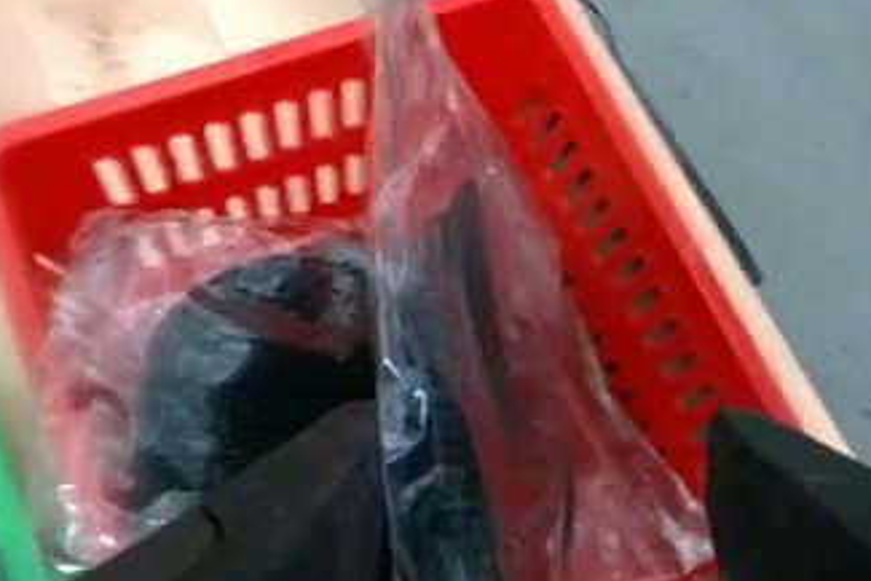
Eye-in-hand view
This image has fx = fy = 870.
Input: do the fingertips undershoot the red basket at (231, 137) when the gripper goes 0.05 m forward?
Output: yes
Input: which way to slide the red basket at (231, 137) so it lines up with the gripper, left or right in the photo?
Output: right
